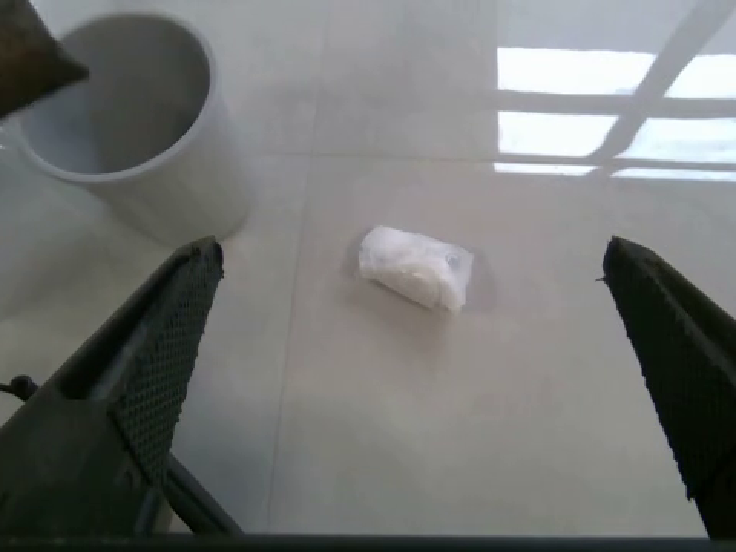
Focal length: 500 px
Taking depth into account, point <348, 49> and point <287, 227> are 38.7 cm apart.
The distance between the lens and point <440, 358> is 74.3 cm.
Of point <68, 328> and point <281, 52>, nearest the camera position is point <68, 328>.
The front-to-back separation from point <370, 443> back to point <264, 126> is 16.8 cm.
Of the two, point <348, 49> and point <287, 227>, the farther is point <348, 49>.
